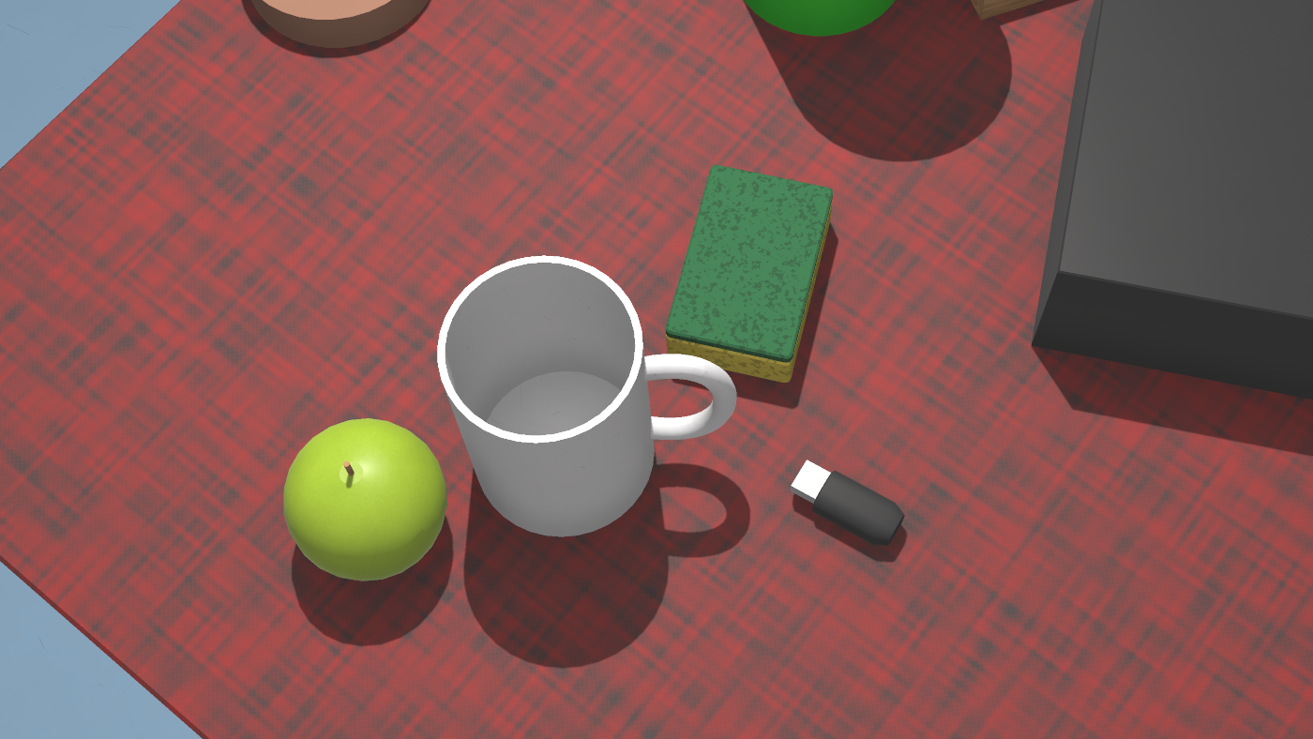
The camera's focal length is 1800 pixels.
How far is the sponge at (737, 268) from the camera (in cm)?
81.7
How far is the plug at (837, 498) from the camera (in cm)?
77.4
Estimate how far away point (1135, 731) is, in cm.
74.5
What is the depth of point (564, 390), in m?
0.814
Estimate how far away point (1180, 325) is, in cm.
76.8
